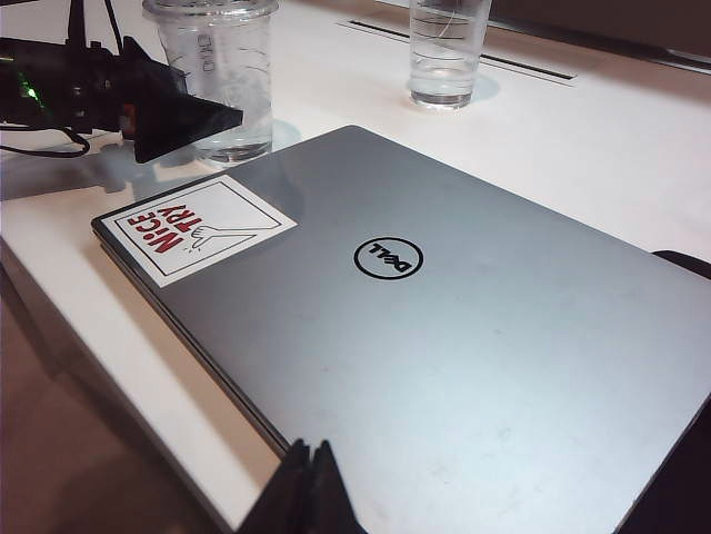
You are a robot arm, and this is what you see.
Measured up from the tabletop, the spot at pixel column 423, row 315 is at 2.2 cm.
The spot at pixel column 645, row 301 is 2.4 cm above the tabletop.
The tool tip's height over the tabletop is 11.2 cm.
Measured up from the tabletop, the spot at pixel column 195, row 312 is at 1.8 cm.
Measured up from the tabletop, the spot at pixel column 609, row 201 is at 0.0 cm.
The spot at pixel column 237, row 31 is 10.2 cm above the tabletop.
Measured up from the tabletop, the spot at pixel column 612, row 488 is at 2.3 cm.
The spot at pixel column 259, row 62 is 7.8 cm above the tabletop.
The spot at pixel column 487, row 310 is 2.2 cm above the tabletop.
